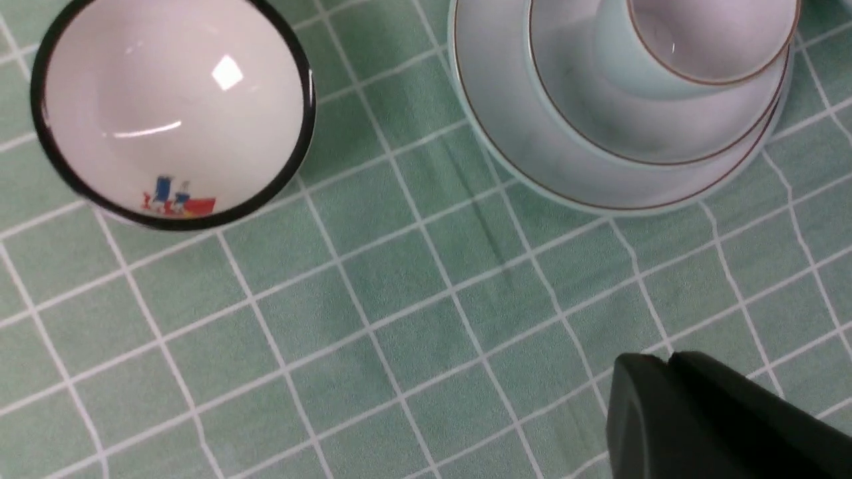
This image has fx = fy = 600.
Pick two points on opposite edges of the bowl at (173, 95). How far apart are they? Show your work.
Physical size: about 11.3 cm
Edge pixels: (32, 115), (315, 115)
Size in the image = 315 - 32 = 283 px
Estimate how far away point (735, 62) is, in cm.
25.5
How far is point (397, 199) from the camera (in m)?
0.315
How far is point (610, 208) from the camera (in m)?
0.311
